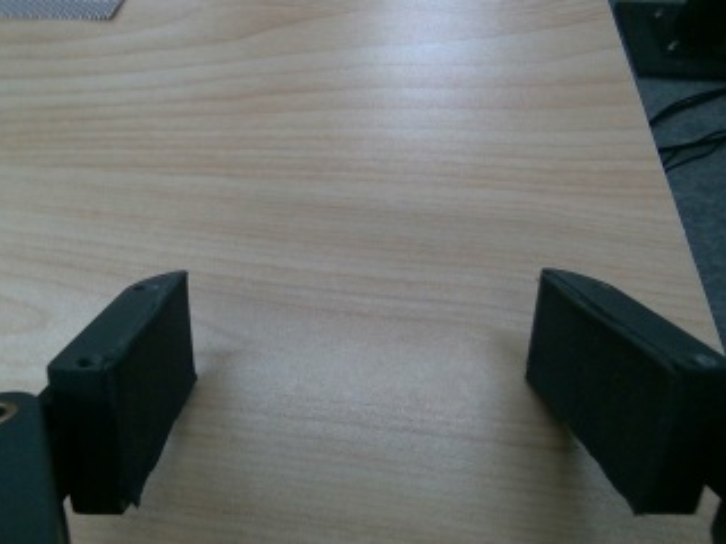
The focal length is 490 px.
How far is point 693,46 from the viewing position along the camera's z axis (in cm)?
120.5

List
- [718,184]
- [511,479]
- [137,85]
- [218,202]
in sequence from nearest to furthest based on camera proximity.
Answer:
[511,479], [218,202], [137,85], [718,184]

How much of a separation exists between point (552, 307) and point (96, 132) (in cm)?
13.6

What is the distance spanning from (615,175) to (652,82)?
50.68 inches

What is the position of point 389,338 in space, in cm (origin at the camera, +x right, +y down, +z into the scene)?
(0.6, 1.5, 11.1)

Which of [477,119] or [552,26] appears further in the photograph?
[552,26]

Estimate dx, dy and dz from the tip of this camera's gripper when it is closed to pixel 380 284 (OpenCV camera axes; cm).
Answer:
(0.5, -0.3, 0.6)

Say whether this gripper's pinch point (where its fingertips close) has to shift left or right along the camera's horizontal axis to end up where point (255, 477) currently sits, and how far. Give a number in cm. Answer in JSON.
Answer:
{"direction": "left", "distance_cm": 2.0}

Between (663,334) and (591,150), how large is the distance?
0.294ft

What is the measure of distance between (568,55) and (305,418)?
0.145 meters

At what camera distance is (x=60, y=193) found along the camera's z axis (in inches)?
5.16

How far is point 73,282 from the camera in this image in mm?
116

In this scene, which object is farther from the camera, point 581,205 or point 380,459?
point 581,205

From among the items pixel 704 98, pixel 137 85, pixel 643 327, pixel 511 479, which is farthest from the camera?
pixel 704 98

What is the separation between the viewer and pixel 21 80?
0.156m

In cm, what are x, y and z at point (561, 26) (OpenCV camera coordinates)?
(6.8, -8.6, 17.7)

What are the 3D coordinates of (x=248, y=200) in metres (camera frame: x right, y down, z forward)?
(-0.031, -0.019, 0.132)

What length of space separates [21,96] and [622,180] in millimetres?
185

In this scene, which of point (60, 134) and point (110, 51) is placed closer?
point (60, 134)

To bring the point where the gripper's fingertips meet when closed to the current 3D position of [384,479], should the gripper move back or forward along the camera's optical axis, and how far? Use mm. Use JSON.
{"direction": "back", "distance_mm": 17}

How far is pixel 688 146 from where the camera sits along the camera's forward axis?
1090mm

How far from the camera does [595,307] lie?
0.077 m

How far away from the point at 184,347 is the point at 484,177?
0.092 m

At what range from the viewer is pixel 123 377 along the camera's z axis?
6.2cm

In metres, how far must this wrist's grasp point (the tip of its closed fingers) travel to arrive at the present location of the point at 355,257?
0.014

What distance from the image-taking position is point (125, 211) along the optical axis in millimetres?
128

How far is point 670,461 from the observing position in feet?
0.214
